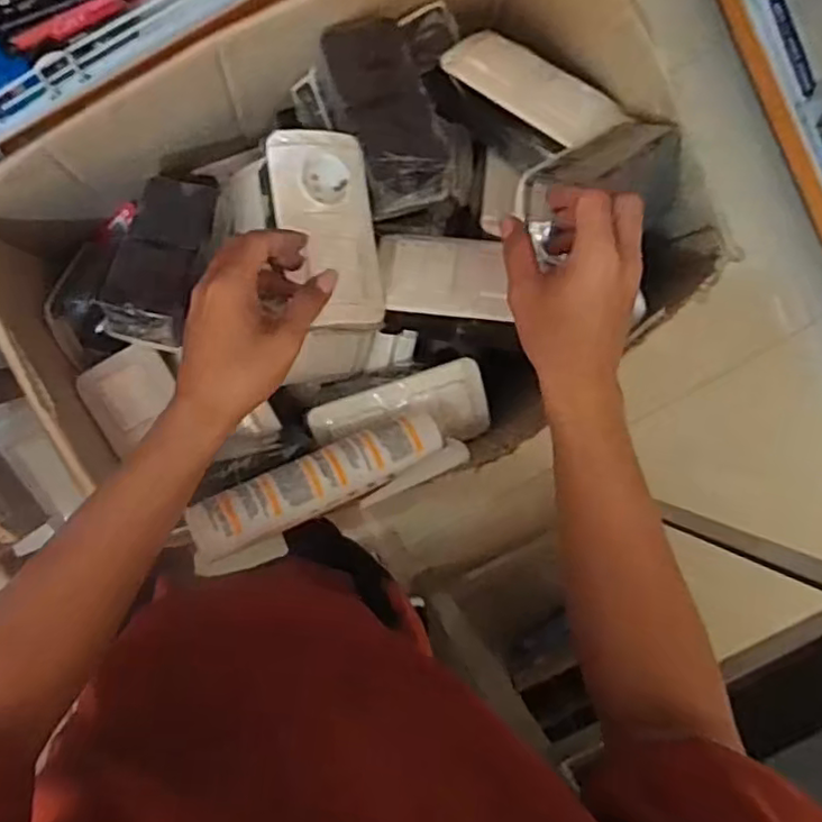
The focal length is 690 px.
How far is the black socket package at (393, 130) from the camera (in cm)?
56.0
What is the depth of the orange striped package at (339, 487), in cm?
53.1
